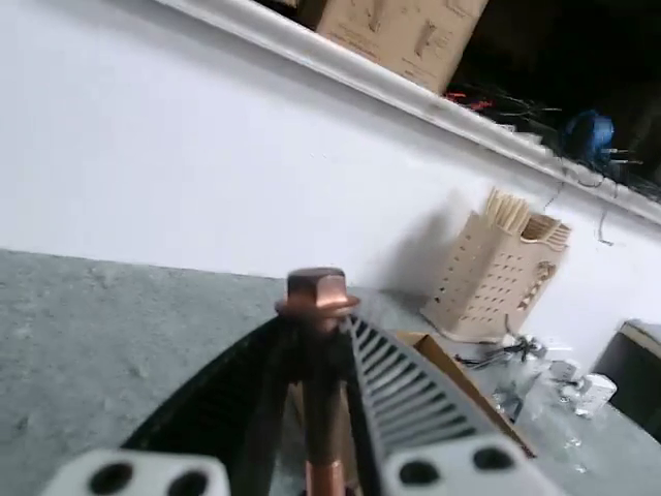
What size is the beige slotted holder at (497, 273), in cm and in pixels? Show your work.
True size ≈ 17.7 cm
Opposite edges: (457, 340), (529, 214)
Size in the image = √((529 - 457)² + (340 - 214)²) = 145 px
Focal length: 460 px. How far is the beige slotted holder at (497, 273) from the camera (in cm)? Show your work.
Distance = focal length · true size / size in the image = 460 · 17.7 / 145 = 56.2 cm
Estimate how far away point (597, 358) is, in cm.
101.9
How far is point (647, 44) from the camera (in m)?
0.828
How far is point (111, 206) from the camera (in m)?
0.422
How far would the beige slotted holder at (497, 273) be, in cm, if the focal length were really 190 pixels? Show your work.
Distance = focal length · true size / size in the image = 190 · 17.7 / 145 = 23.2 cm
